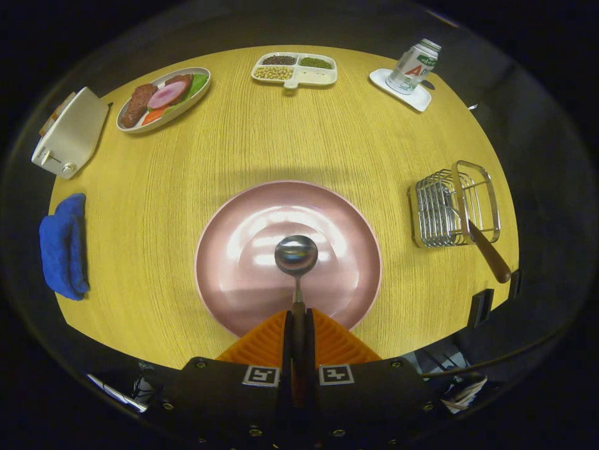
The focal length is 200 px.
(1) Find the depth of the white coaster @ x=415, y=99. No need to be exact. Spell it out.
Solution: twelve inches
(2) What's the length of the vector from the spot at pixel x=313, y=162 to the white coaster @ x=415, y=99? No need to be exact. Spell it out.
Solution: thirteen inches
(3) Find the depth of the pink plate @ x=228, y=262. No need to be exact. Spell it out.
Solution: eight inches
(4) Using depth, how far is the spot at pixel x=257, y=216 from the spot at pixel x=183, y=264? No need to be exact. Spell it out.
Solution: four inches
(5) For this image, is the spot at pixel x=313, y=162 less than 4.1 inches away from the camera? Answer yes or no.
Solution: no
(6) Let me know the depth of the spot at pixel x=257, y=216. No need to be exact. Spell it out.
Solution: nine inches
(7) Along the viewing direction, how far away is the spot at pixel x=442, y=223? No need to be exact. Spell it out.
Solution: eight inches
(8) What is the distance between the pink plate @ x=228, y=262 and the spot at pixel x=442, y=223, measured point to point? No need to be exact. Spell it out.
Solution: ten inches
